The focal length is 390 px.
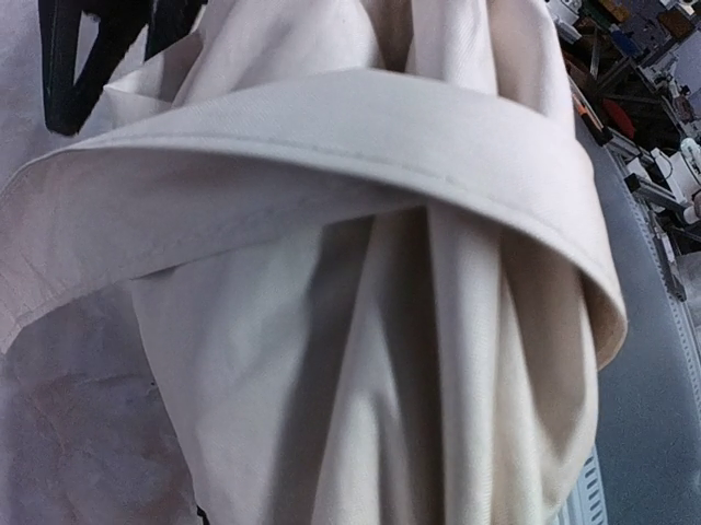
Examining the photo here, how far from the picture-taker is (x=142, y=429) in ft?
0.52

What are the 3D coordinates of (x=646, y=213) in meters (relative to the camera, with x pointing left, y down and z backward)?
(-0.550, -0.092, -0.571)

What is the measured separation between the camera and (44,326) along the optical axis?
0.506 feet

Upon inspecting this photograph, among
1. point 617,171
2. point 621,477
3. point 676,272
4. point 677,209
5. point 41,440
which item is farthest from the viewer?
point 677,209

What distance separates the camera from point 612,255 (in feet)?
1.38

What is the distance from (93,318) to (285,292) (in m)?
0.16

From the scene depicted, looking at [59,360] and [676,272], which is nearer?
[59,360]

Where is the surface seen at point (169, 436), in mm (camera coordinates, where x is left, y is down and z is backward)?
(89, 85, -162)

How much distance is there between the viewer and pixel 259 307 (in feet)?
0.20

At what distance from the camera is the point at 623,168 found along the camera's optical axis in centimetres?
60.8

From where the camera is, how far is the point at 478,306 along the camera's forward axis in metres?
0.05

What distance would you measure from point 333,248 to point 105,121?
0.25 metres

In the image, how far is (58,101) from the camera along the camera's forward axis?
10.0 cm

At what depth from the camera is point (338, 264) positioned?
0.207 feet

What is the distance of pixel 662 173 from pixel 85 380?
1.09m

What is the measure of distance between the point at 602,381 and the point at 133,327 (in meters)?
0.39

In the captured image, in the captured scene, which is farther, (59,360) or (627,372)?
(627,372)

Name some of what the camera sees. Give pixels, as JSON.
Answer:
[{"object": "flat strap", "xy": [329, 142]}]
